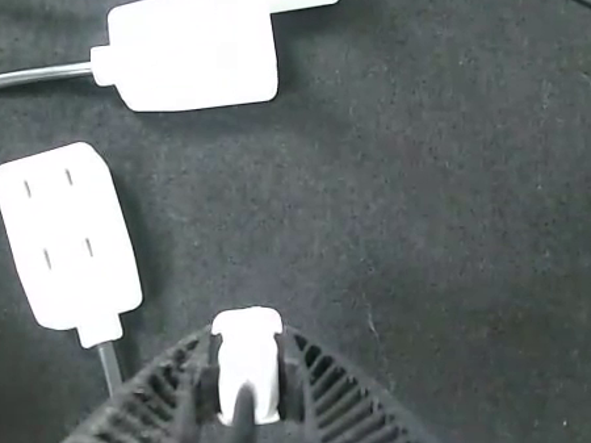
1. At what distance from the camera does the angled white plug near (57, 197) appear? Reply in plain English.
From the viewpoint of this photo, the angled white plug near (57, 197) is 16.7 centimetres away.
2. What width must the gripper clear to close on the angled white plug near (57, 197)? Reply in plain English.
The breadth of the angled white plug near (57, 197) is about 3.1 centimetres.
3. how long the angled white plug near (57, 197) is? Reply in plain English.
The actual length of the angled white plug near (57, 197) is close to 5.6 centimetres.
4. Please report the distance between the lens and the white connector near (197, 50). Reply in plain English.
The white connector near (197, 50) lies at roughly 17.3 centimetres from the camera.
